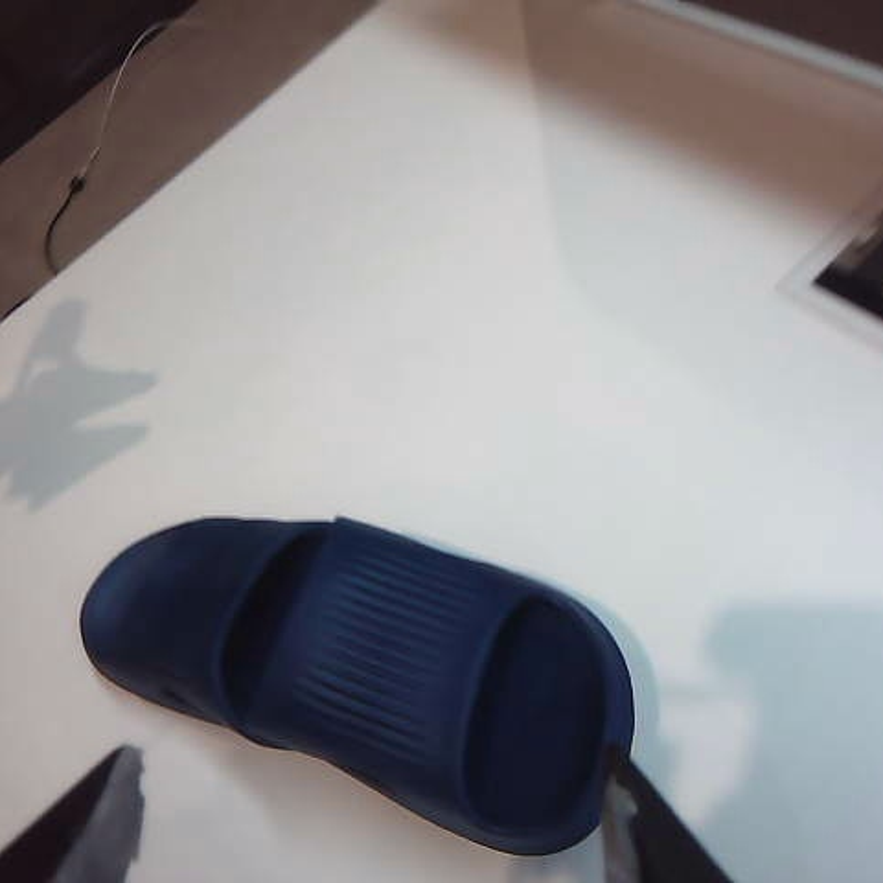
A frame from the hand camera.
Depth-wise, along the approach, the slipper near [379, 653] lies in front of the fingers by 18.5 centimetres.
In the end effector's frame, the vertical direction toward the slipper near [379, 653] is down.
